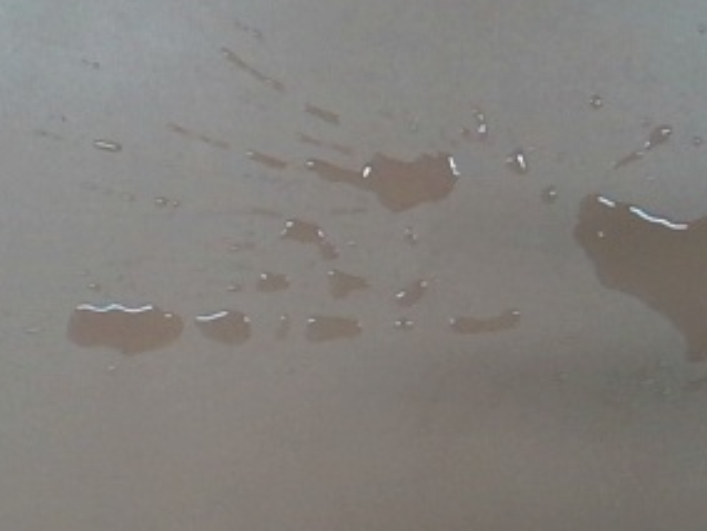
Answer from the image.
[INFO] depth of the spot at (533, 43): 59.5 centimeters
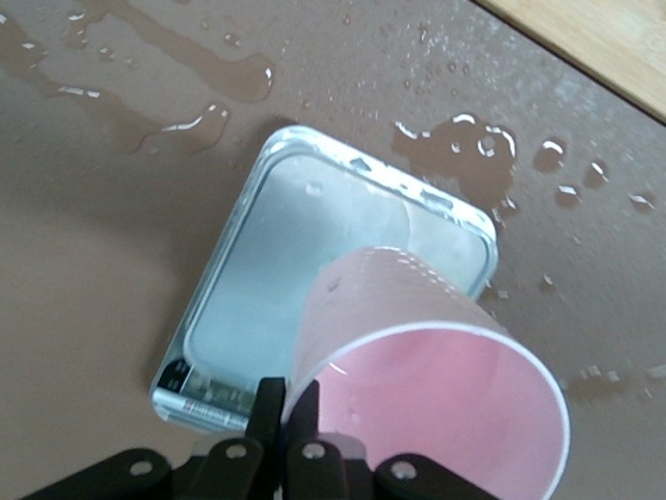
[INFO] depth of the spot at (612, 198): 34.2 centimeters
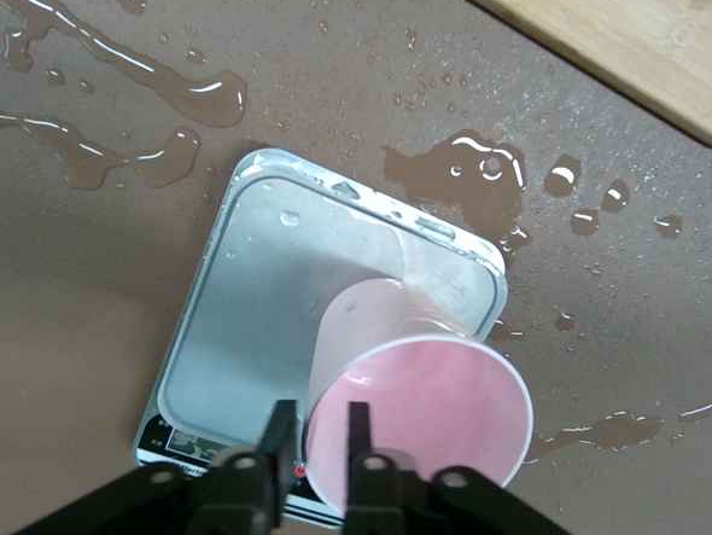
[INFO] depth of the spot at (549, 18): 21.4 centimeters
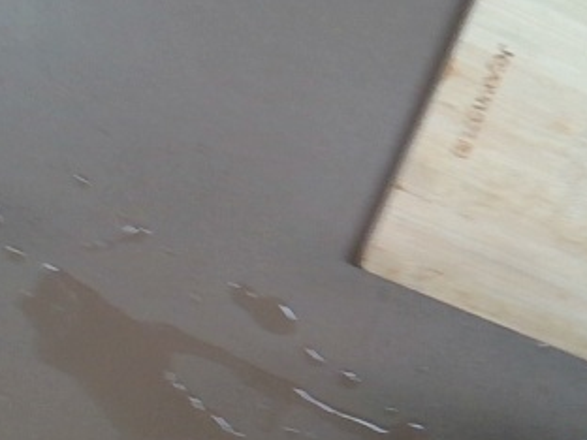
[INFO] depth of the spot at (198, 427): 46.9 centimeters
